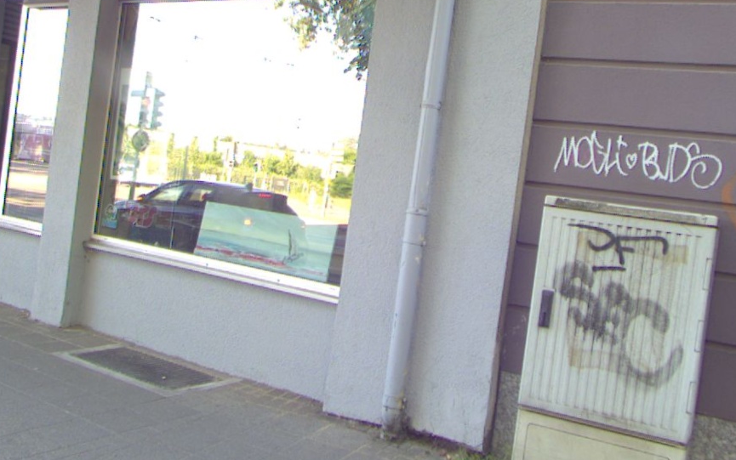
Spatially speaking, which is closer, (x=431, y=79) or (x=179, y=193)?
(x=431, y=79)

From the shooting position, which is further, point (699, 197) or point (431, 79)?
point (431, 79)

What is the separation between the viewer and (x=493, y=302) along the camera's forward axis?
14.4 feet

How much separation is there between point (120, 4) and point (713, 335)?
4815 mm

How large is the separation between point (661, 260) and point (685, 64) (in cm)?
96

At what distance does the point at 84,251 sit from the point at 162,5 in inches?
75.9

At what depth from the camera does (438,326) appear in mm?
4545

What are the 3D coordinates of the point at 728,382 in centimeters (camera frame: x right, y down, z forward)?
(166, 67, 396)

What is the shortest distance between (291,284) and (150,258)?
1.34 meters

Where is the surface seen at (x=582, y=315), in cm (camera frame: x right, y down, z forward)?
(98, 38, 392)

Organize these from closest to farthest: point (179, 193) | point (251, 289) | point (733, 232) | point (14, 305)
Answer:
point (733, 232), point (251, 289), point (14, 305), point (179, 193)

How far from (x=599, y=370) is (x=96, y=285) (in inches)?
160

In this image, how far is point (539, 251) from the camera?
434 cm

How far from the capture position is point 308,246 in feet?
18.1

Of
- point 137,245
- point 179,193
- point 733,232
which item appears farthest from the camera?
point 179,193

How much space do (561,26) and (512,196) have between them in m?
0.87

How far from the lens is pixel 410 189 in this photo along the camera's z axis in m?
4.69

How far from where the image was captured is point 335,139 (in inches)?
385

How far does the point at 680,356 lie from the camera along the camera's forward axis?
3.74 metres

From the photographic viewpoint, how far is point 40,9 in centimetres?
705

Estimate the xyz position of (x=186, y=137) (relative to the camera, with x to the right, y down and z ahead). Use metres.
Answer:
(-1.94, -0.95, 8.87)

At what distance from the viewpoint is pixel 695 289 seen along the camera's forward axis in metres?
3.74
